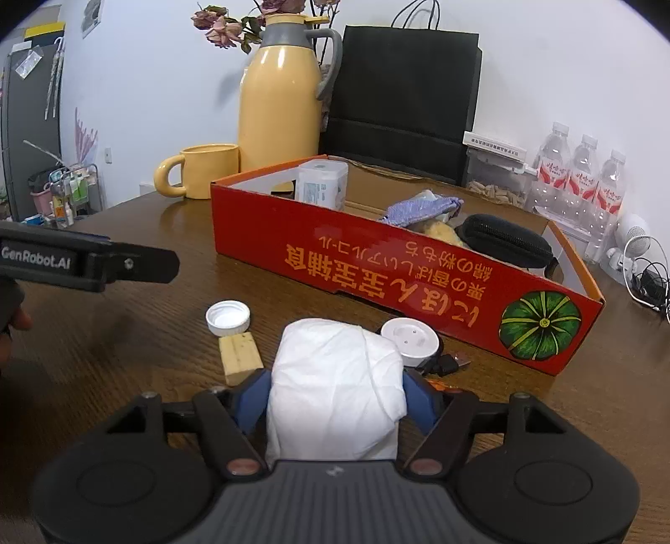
Can you tell how far the red box at pixel (376, 276) is from the camera? Answer in inches.

Approximately 8.8 in

Can you tell how far the spot at pixel (507, 216) is from the camera? Answer in inches.

Approximately 13.8 in

Can you tell how far the spot at pixel (214, 278) is from the camera? Answer in inches.

Approximately 10.0 in

